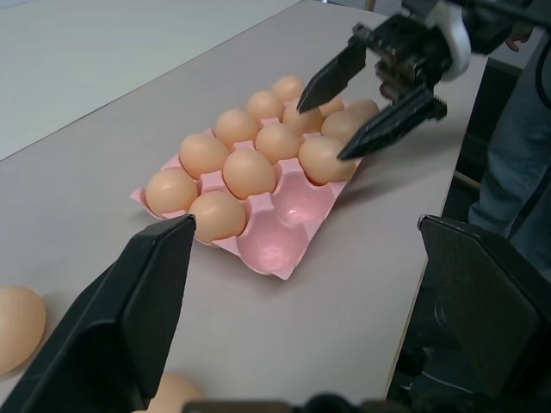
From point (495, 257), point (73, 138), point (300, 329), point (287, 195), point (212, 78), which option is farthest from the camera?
point (212, 78)

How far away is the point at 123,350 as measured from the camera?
0.203 ft

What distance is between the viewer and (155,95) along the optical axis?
0.400m

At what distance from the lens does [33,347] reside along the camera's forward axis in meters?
0.185

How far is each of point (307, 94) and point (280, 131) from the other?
44 millimetres

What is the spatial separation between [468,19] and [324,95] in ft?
0.385

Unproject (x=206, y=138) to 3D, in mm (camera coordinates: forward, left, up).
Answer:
(274, 56, 56)

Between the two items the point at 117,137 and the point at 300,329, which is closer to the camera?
the point at 300,329

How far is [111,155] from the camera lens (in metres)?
0.320

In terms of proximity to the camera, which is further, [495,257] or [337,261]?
[337,261]

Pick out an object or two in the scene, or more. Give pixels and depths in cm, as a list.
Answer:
- carton (280,249): 25.1 cm

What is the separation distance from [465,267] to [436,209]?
0.774 ft

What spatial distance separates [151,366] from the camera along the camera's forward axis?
0.236 ft

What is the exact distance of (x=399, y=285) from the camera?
0.796 feet

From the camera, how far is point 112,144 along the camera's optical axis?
0.331 m

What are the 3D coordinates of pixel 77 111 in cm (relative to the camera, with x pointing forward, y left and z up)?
(36.8, 21.8, 10.7)

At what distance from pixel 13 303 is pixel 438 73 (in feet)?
1.019

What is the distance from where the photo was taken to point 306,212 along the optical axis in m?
0.272
